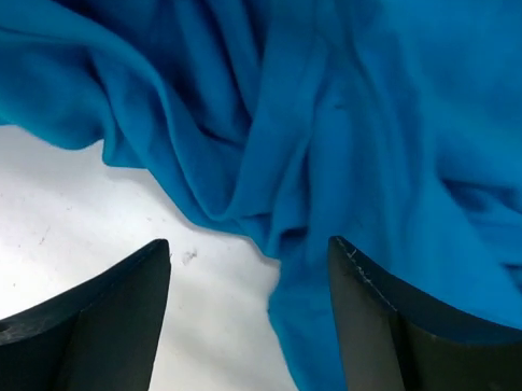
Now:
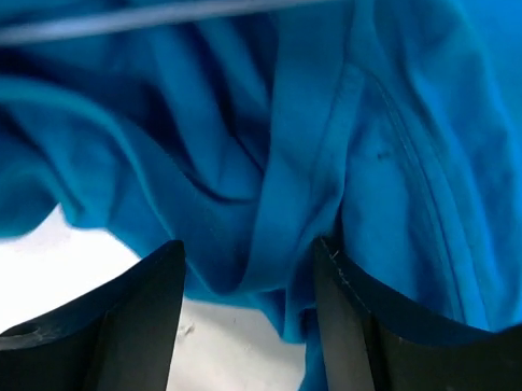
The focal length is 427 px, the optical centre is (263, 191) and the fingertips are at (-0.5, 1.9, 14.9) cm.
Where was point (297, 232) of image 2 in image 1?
[277, 169]
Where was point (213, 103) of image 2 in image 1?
[222, 62]
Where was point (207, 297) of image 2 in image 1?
[207, 225]
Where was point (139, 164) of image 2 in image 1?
[169, 112]
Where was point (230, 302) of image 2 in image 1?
[226, 229]
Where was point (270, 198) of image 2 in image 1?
[256, 139]
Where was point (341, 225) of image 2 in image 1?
[307, 161]
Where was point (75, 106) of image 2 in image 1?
[131, 57]
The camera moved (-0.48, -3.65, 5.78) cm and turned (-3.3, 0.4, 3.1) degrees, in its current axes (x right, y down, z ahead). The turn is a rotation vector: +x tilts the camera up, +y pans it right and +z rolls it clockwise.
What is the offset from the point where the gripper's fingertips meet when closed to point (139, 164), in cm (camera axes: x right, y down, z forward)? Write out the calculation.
Same point in image 1: (169, 112)
Lens distortion: small
With the camera's turn undone = (169, 112) rotated by (3.3, -0.4, -3.1) degrees = (160, 92)
Parallax in y = 92 - 164 = -72 px
Pixels from centre = 92 - 191 = -99 px
Depth = (focal length * move down - pixels from centre * move ahead) / parallax = (427 * (-3.65) - (-99) * 5.78) / (-72) = (-1558.55 - (-572.22)) / (-72) = -986.33 / (-72) = 13.7 cm
Right of the camera = (x - centre x) * depth / focal length = (139 - 263) * 13.7 / 427 = -4.0 cm
Down from the camera = (y - centre y) * depth / focal length = (164 - 191) * 13.7 / 427 = -0.9 cm
From the fingertips = (right, down, depth) - fingertips = (-4.0, -0.9, 13.7) - (-0.5, 1.9, 14.9) = (-3.5, -2.8, -1.2) cm
Between the fingers? no
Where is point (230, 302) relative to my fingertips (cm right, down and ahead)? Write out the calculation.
Same point in image 1: (226, 229)
Lens distortion: small
With the camera's turn undone = (226, 229) rotated by (3.3, -0.4, -3.1) degrees = (225, 206)
Parallax in y = 206 - 302 = -96 px
Pixels from centre = 206 - 191 = 15 px
Depth = (focal length * move down - pixels from centre * move ahead) / parallax = (427 * (-3.65) - 15 * 5.78) / (-96) = (-1558.55 - 86.7) / (-96) = -1645.25 / (-96) = 17.1 cm
Right of the camera = (x - centre x) * depth / focal length = (230 - 263) * 17.1 / 427 = -1.3 cm
Down from the camera = (y - centre y) * depth / focal length = (302 - 191) * 17.1 / 427 = 4.4 cm
From the fingertips = (right, down, depth) - fingertips = (-1.3, 4.4, 17.1) - (-0.5, 1.9, 14.9) = (-0.8, 2.5, 2.2) cm
Between the fingers? no
